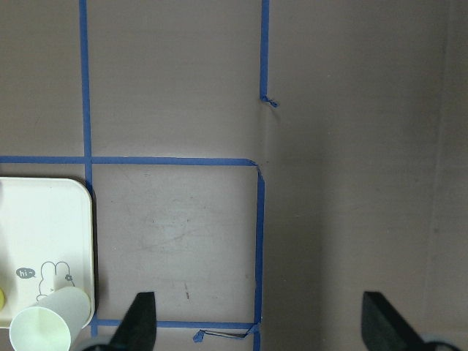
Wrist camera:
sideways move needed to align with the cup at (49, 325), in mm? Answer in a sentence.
The TCP must translate sideways to align with the cup at (49, 325), by 276 mm to the left.
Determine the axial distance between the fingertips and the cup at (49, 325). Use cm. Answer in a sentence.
The cup at (49, 325) lies ahead of the gripper tips, along the gripper axis, by 29.1 cm.
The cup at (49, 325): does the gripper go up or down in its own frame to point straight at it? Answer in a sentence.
In the gripper frame, the vertical direction toward the cup at (49, 325) is down.
